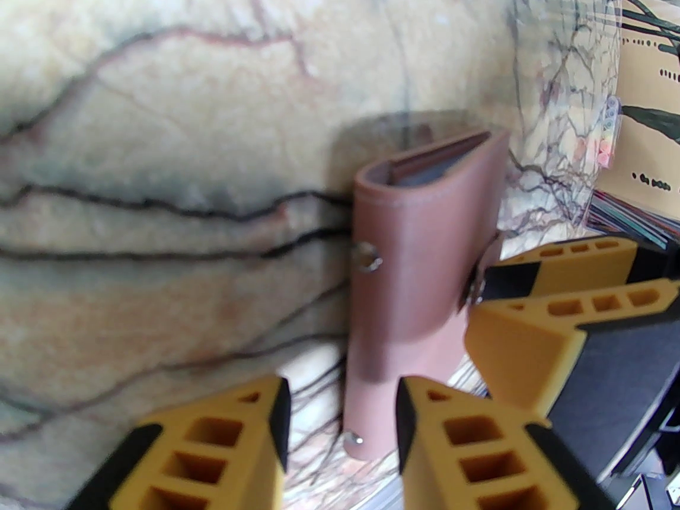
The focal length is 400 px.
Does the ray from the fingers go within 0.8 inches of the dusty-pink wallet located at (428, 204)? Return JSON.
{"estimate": false}
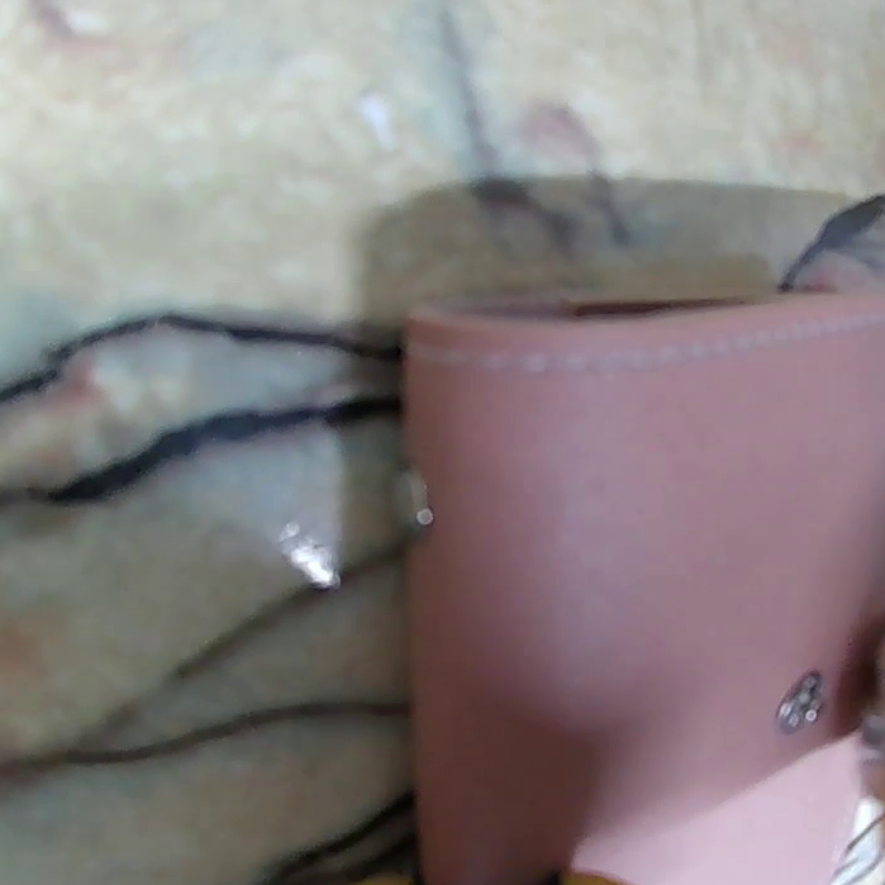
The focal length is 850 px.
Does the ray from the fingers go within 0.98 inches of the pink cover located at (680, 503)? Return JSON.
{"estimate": false}
